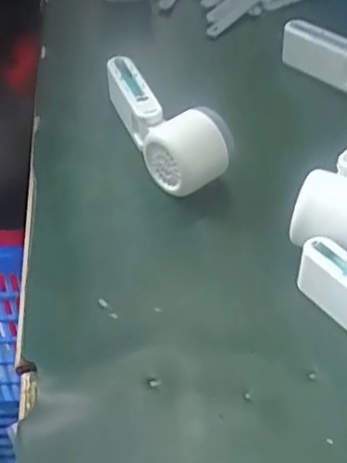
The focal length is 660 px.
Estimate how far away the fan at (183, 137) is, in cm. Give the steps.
Endpoints: (115, 56), (189, 195)
Real span: about 13.3 cm
Apparent span = sqrt((189 - 115)^2 + (195 - 56)^2) = 157 px
Distance = focal length * real span / apparent span = 660 * 13.3 / 157 = 55.9 cm
